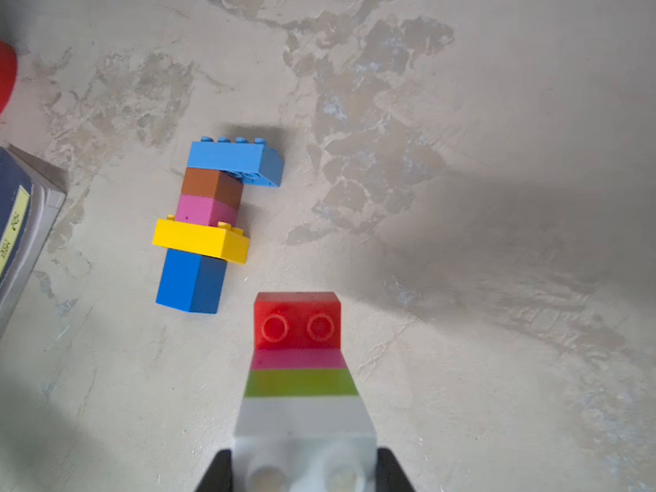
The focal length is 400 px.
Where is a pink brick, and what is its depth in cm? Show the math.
Position in the image: (197, 209)
Opposite edges: (177, 207), (236, 215)
Apparent span = sqrt((236 - 177)^2 + (215 - 207)^2) = 60 px
True span ≈ 4.4 cm
Depth = focal length * true span / apparent span = 400 * 4.4 / 60 = 29.3 cm
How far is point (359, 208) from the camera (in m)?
0.271
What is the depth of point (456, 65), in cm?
26.0
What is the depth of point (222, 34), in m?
0.350
